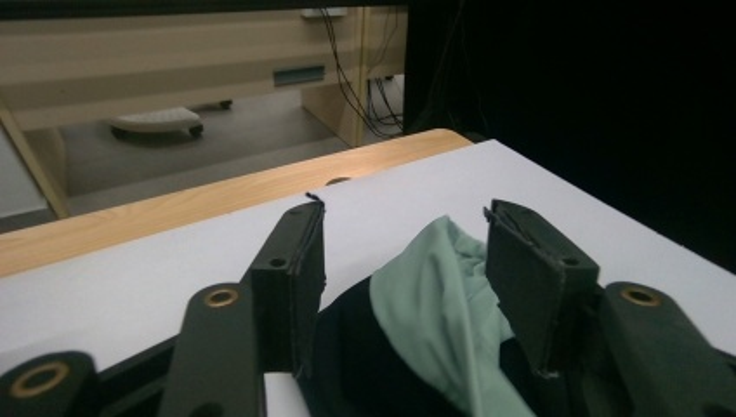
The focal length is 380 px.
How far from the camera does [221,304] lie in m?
0.063

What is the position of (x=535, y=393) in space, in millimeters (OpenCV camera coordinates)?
(109, 121, 245)

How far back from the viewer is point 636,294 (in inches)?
2.50

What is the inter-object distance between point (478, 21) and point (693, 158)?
2.218ft

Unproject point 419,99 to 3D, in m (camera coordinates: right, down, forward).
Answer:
(0.199, -0.429, 1.490)

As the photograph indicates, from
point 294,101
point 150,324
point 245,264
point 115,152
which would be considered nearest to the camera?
point 150,324

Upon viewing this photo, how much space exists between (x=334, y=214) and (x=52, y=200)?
127.8 cm

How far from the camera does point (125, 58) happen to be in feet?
3.733

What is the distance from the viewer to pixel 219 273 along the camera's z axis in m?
0.328

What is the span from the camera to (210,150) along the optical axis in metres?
1.685

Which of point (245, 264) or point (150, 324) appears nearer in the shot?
point (150, 324)

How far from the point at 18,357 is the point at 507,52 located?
115.5 centimetres

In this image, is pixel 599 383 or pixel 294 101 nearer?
pixel 599 383

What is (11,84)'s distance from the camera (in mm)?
1029

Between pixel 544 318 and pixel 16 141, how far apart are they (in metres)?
1.484

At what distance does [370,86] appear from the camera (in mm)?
1828

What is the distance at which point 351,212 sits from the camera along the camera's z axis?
409 mm

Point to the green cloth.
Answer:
(434,304)
